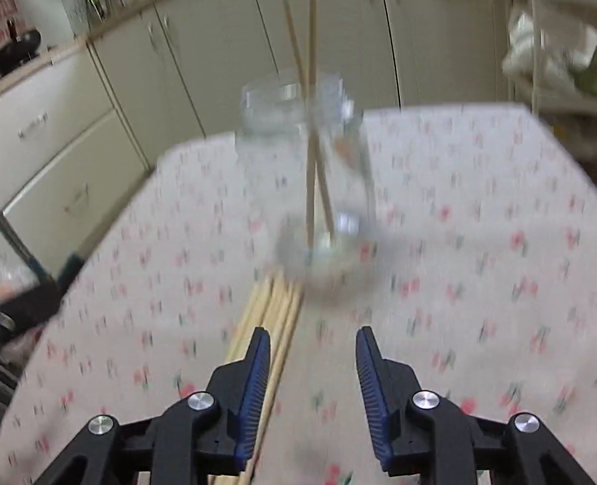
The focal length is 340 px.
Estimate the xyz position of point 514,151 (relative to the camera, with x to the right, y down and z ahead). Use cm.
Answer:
(21.5, -9.5, 27.9)

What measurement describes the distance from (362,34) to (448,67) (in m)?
0.269

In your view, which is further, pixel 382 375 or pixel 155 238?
pixel 155 238

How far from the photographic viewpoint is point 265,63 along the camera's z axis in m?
0.979

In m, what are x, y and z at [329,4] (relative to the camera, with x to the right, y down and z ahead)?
(0.079, -0.688, 0.789)

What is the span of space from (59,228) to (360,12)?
121.9 cm

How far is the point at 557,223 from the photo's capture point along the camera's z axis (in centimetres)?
20.2

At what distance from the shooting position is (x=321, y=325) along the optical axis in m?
0.201

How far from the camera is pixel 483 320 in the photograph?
0.561 feet

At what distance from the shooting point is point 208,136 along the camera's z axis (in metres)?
1.249

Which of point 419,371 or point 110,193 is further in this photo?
point 110,193

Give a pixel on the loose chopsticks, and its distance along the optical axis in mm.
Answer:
[271, 317], 213 mm

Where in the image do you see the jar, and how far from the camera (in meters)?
(312, 175), 0.194 meters

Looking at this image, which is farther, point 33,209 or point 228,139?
point 33,209

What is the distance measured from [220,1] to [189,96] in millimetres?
395

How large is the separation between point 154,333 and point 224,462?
0.616 ft

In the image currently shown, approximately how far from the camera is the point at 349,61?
0.906 metres

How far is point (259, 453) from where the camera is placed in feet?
0.486

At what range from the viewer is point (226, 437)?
6.8 centimetres

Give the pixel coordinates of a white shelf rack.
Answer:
[579,71]
